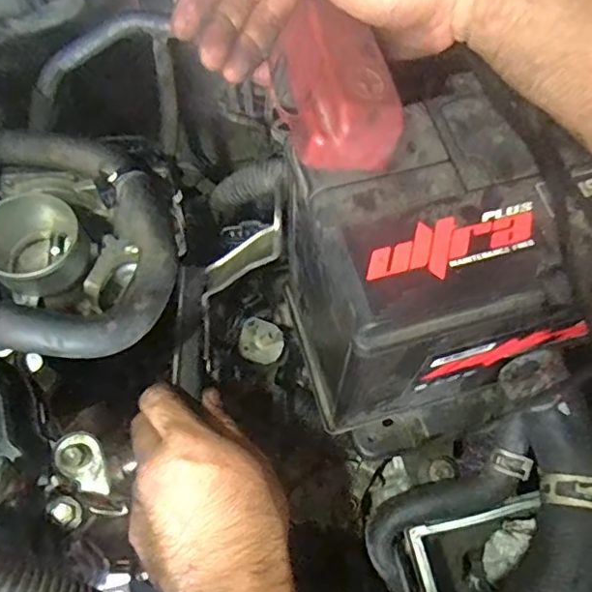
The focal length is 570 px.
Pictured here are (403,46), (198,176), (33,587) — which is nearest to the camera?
(33,587)

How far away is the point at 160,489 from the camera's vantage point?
28.5cm

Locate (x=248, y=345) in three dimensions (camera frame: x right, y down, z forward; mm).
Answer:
(-38, 41, 461)

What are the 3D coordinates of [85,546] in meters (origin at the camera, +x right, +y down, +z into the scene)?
(-0.125, 0.150, 0.335)

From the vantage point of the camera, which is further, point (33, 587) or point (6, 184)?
point (6, 184)

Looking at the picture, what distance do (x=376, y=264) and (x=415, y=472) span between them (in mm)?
256

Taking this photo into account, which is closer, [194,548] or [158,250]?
[194,548]

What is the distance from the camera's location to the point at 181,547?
276 mm

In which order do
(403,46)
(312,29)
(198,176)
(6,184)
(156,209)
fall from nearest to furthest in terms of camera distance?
(312,29) < (403,46) < (156,209) < (6,184) < (198,176)

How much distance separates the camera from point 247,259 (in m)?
0.371

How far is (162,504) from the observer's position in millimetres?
284

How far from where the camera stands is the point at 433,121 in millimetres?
291

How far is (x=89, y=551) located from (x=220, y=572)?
0.113 metres

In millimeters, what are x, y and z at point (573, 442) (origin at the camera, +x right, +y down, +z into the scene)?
(172, 91, 342)

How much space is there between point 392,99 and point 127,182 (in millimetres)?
169

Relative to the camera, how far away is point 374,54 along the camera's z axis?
0.841 feet

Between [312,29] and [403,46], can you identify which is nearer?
[312,29]

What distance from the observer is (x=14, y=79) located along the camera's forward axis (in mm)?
510

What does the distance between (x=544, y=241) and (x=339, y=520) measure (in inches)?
13.70

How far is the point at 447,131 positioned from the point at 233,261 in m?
0.155

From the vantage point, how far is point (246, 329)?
470mm

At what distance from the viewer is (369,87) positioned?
0.806 feet

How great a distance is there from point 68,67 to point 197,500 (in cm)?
31.8
